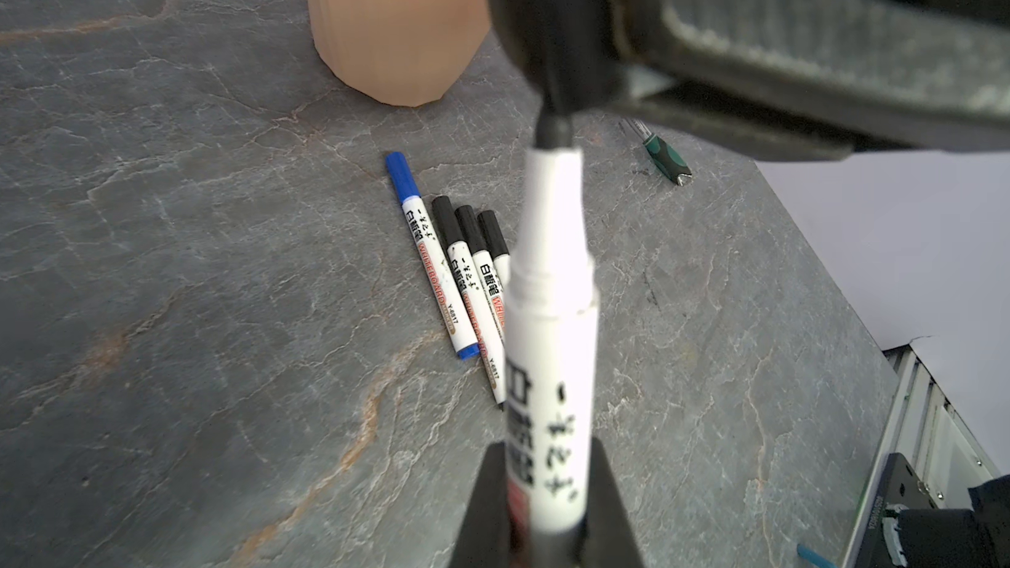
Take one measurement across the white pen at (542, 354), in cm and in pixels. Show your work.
Actual size ≈ 1.2 cm
Edge pixels: (506, 353), (595, 357)
Size in pixels = √((595 - 506)² + (357 - 353)²) = 89 px
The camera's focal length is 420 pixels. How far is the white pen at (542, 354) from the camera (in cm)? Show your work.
Distance = focal length × actual size / size in pixels = 420 × 1.2 / 89 = 5.7 cm
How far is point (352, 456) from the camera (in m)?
0.20
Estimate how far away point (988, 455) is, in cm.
56.9
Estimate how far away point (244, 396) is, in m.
0.20
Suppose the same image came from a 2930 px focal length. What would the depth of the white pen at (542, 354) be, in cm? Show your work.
Distance = focal length × actual size / size in pixels = 2930 × 1.2 / 89 = 39.5 cm
